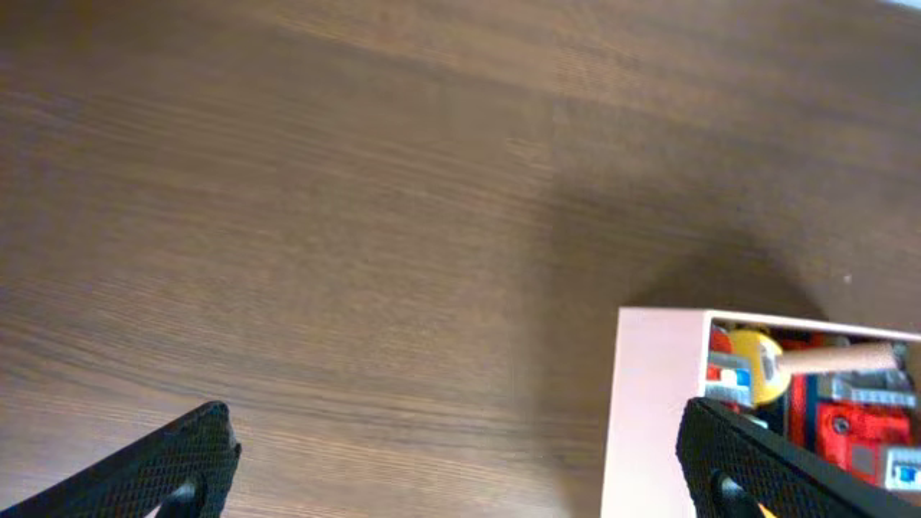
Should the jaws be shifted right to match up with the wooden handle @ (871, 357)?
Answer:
yes
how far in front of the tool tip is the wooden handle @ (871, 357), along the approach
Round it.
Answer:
15 cm
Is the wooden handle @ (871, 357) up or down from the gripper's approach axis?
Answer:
down
